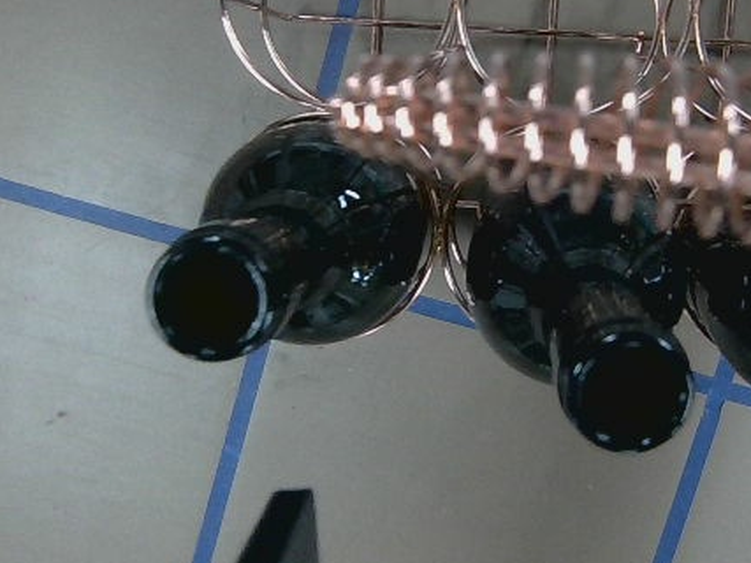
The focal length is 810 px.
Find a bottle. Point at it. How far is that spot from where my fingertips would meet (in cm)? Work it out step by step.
Where the fingertips would meet: at (540, 510), depth ≈ 16.0 cm
Bottle: at (308, 252), depth ≈ 20.0 cm
Forward = object depth - fingertip depth = 20.0 - 16.0 = 4.0 cm
Right of the fingertips ≈ -5.4 cm
Down from the fingertips ≈ -4.8 cm
Total distance = √(forward² + right² + down²) = √(4.0² + (-5.4)² + (-4.8)²) = 8.3 cm
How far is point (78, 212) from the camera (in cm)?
42.0
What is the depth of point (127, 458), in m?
0.433
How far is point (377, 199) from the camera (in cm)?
25.8
